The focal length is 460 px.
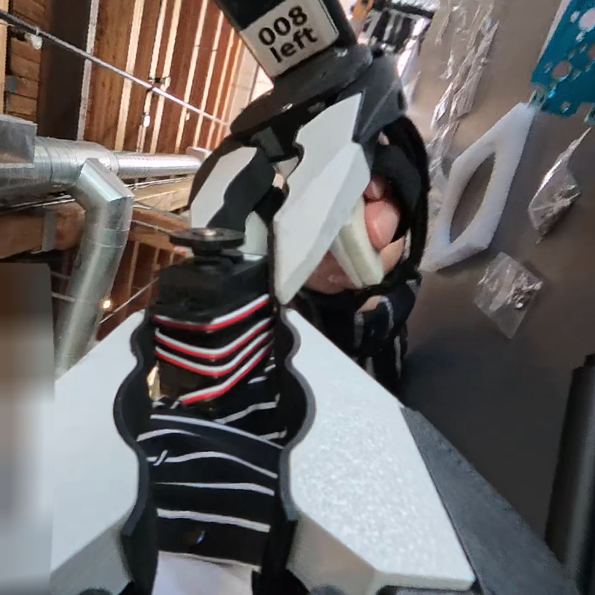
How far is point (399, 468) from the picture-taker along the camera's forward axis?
0.265 ft

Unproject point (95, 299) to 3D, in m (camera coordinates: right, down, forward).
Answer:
(-1.656, 0.027, 3.470)

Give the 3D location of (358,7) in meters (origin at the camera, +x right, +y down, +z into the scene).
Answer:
(0.443, -2.473, 4.466)

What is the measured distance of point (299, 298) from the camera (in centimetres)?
33.1

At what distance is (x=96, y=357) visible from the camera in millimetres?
100

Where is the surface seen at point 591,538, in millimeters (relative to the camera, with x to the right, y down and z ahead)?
(115, 99, 198)

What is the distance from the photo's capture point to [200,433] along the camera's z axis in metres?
0.303

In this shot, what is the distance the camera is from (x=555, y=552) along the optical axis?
7.86 inches

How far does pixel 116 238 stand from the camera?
11.168 ft

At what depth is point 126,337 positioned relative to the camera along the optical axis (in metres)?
0.109

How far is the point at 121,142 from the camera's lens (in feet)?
15.930

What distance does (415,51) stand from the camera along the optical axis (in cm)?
481.7
